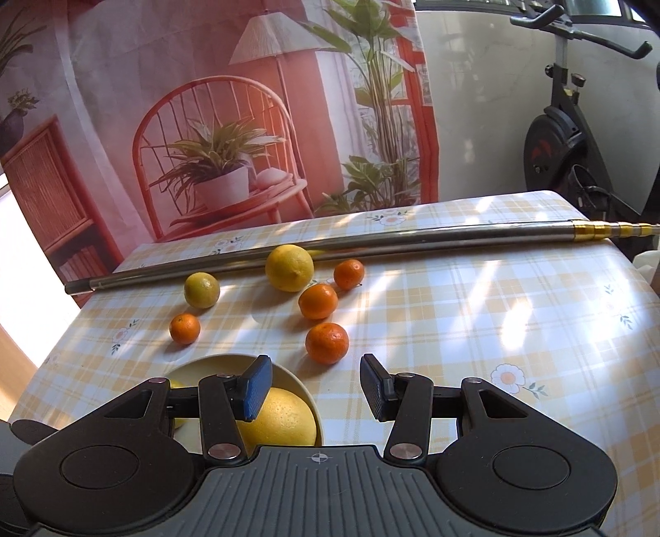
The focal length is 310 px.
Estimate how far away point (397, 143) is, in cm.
85.4
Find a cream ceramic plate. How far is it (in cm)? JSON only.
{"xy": [232, 364], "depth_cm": 27.1}
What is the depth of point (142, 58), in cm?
46.4
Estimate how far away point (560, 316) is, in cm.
23.5
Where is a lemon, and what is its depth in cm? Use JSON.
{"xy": [289, 265], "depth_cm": 34.0}
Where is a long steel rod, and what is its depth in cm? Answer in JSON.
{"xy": [408, 241], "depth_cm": 36.1}
